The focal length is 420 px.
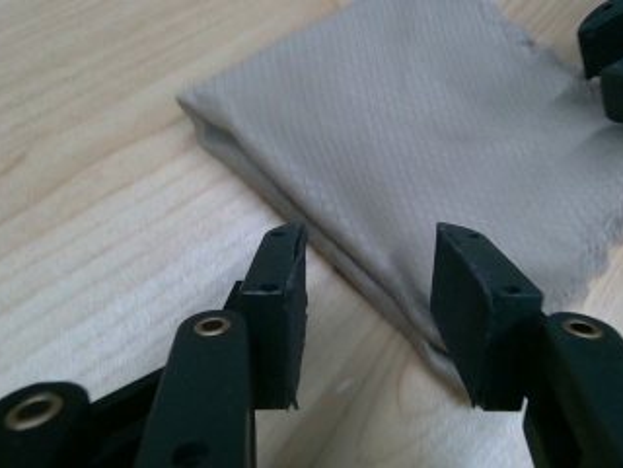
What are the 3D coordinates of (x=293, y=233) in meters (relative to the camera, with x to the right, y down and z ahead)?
(-0.004, 0.000, 0.092)

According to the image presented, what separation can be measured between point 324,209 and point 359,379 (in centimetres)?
4.7

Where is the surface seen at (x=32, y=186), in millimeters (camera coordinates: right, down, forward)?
(-82, -14, 127)

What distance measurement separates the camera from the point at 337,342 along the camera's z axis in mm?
111

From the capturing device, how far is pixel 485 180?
136 millimetres

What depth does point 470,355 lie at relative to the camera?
76 millimetres

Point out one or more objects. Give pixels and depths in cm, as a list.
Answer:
- cloth (442,125): 14.4 cm

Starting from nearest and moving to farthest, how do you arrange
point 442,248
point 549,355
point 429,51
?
1. point 549,355
2. point 442,248
3. point 429,51

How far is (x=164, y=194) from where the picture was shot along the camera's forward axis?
0.129 m

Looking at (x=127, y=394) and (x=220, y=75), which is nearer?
(x=127, y=394)

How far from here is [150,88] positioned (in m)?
0.147

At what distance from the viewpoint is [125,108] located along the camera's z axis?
0.142m

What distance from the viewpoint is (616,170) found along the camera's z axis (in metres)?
0.143

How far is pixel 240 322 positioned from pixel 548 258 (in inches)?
3.87

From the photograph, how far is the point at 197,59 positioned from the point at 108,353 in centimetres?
10.5

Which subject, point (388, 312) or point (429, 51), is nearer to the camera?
point (388, 312)

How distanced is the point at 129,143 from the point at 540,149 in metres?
0.138

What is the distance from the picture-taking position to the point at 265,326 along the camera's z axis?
72mm
